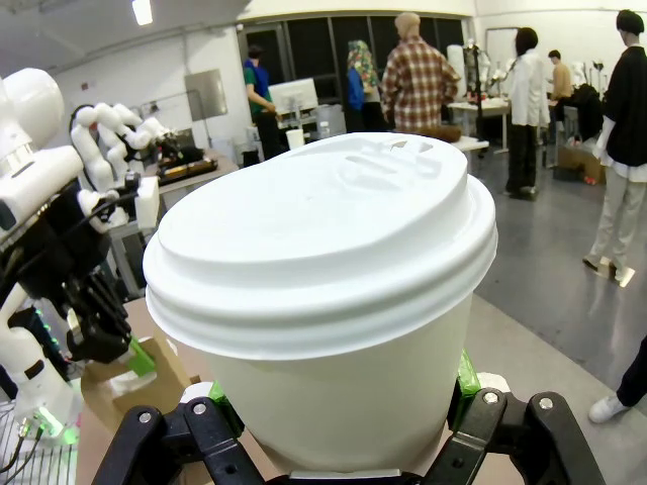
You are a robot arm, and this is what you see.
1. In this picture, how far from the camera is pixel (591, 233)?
It's roughly 254.4cm from the lens.
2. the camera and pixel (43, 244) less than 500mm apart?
yes
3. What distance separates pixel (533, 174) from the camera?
The depth is 328.9cm.
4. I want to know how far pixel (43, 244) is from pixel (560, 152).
It comes to 503.0cm.
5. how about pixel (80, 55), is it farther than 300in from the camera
no
